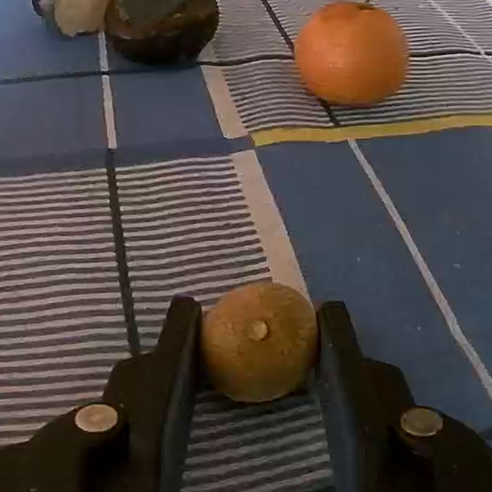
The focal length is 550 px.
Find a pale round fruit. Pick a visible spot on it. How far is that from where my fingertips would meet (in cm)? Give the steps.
Where the fingertips would meet: at (253, 314), depth ≈ 13.1 cm
Pale round fruit: at (260, 329), depth ≈ 10.4 cm
Forward = object depth − fingertip depth = 10.4 − 13.1 = -2.7 cm
Right of the fingertips ≈ 0.2 cm
Down from the fingertips ≈ -0.4 cm
Distance = √(forward² + right² + down²) = √((-2.7)² + 0.2² + (-0.4)²) = 2.7 cm
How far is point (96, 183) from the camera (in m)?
0.155
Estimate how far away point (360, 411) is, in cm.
8.0
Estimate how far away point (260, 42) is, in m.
0.219
